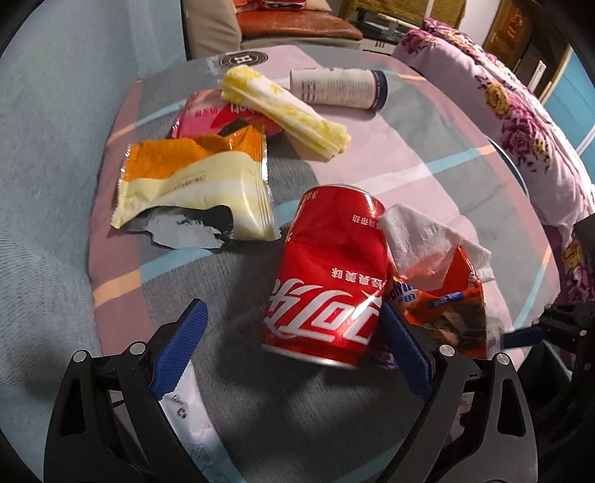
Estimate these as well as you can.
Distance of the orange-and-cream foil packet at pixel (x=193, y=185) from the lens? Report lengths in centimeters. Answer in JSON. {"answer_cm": 14.5}
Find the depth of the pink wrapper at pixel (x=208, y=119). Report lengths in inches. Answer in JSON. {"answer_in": 6.8}
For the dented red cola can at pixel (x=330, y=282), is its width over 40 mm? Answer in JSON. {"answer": true}
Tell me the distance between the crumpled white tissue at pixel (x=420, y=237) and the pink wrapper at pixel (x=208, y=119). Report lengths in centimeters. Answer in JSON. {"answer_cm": 19.0}
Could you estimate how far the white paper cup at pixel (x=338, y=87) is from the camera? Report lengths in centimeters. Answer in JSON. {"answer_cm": 20.4}
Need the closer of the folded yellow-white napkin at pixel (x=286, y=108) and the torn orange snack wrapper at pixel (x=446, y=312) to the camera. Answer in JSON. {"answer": "torn orange snack wrapper"}
